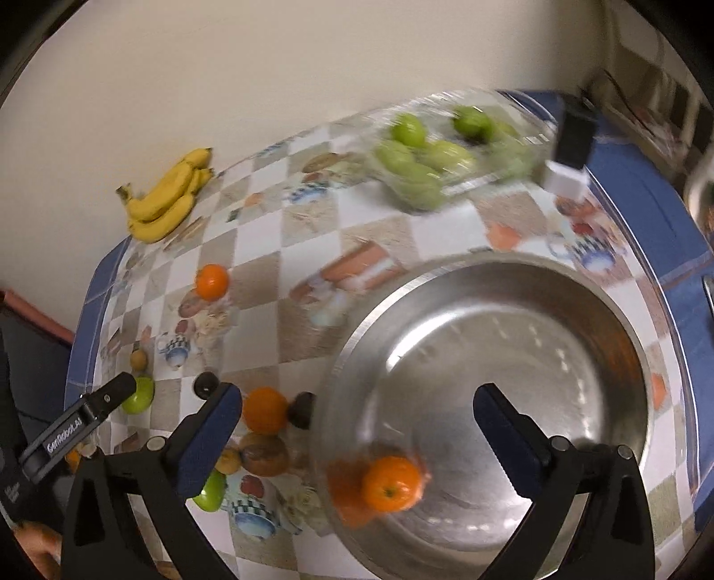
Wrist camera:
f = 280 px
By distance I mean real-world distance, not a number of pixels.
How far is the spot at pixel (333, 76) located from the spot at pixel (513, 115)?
0.269 m
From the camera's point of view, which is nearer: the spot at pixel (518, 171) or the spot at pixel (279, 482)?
the spot at pixel (279, 482)
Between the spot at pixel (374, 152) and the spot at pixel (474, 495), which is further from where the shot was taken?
the spot at pixel (374, 152)
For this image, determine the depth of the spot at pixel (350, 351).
0.177 m
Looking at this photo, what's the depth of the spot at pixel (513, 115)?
0.225 m
